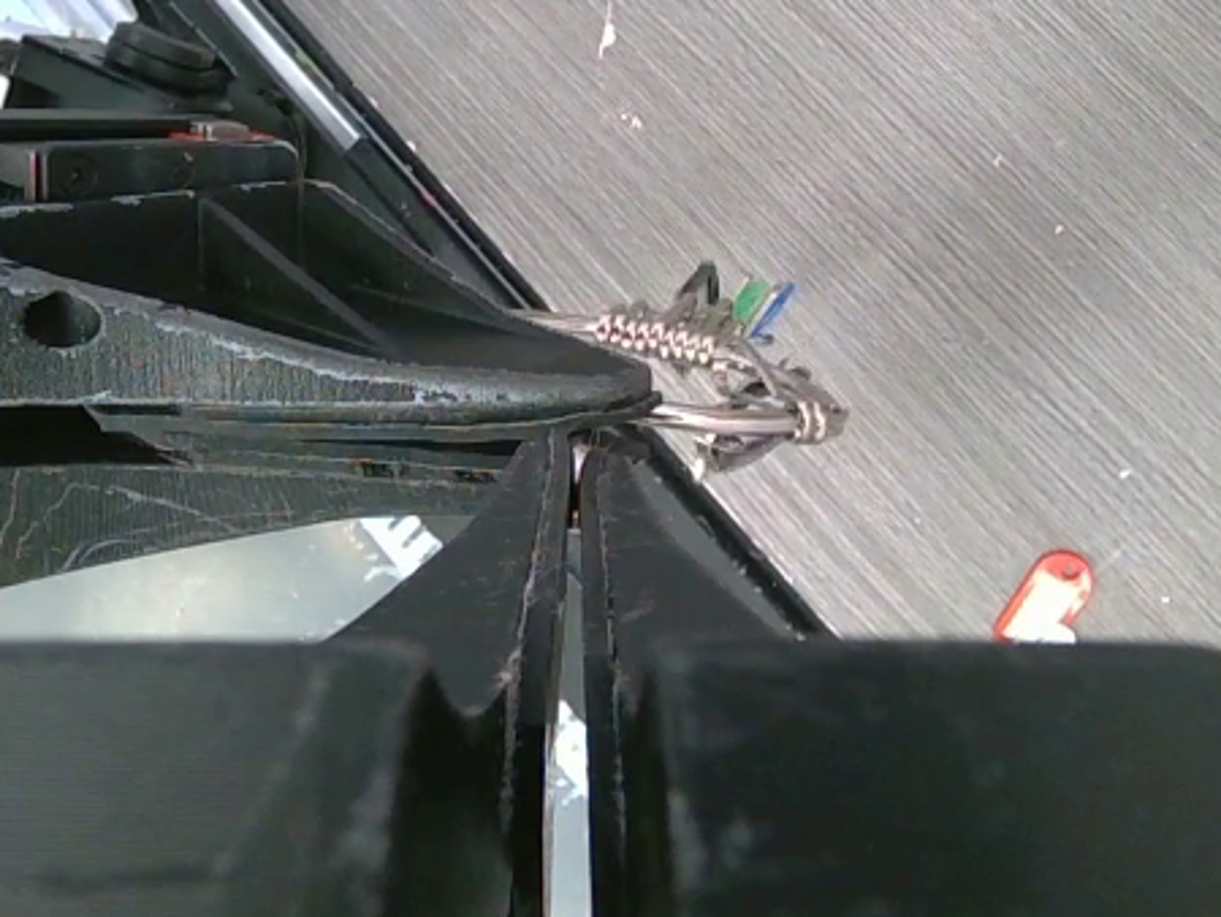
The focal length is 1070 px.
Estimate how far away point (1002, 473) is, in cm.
41.0
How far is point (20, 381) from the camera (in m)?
0.135
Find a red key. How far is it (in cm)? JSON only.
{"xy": [1048, 595], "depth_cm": 40.5}
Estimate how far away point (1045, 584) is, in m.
0.406
